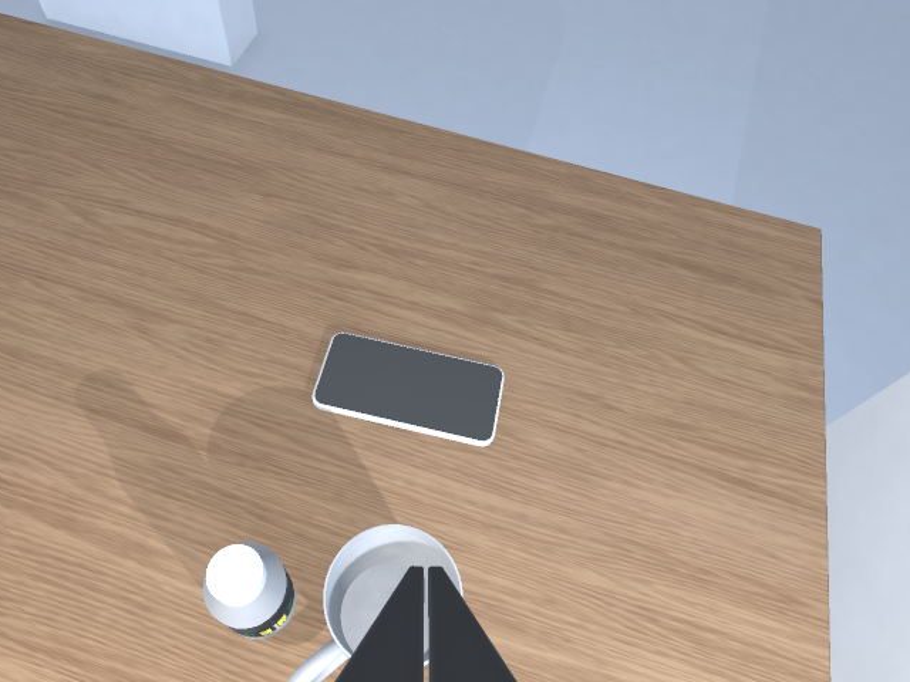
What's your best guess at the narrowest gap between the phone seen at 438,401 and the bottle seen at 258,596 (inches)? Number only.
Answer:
5
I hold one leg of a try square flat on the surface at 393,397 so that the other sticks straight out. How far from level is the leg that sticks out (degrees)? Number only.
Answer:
90
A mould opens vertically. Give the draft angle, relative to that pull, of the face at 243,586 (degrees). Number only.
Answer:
90
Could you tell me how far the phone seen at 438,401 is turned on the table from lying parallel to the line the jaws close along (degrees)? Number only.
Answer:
12
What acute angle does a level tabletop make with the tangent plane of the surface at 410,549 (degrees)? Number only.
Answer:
86
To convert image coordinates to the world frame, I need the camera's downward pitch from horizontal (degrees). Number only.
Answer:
59
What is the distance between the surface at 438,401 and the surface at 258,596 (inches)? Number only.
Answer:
8
